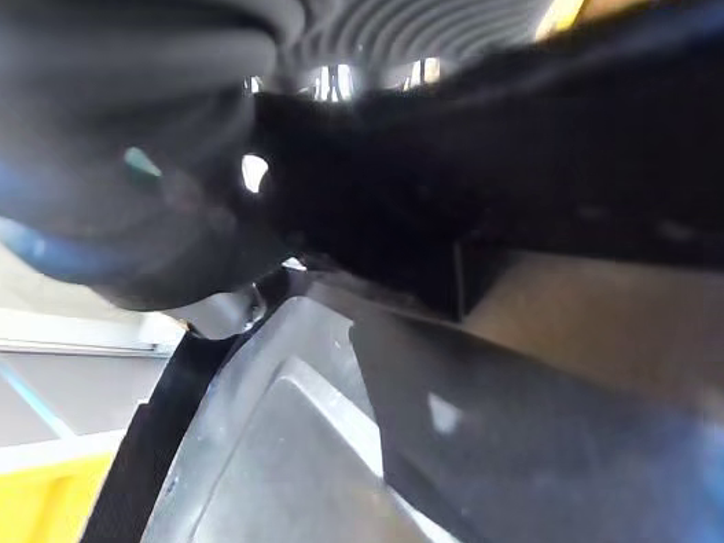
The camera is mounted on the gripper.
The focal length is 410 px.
Input: Estimate depth: pixel 342,411.
Output: Estimated at 13.3 centimetres.
Input: From where this photo was taken, how far away is pixel 627,389?
Output: 7.8 centimetres, roughly.
Input: Can you tell how far pixel 587,373 is from the camera?
Output: Roughly 8.3 centimetres from the viewpoint.
Input: Depth ordering question: pixel 175,257 in front of pixel 514,270 relative to the camera? True or false?
Output: true
Input: Compute the norm of the vector from pixel 175,257 to pixel 627,389.
Output: The distance is about 8.2 centimetres.
Input: Under 23 centimetres from the camera, pixel 374,495? True or false?
Output: true
Input: the depth at pixel 686,36?
Output: Pixel 686,36 sits about 3.3 centimetres away.
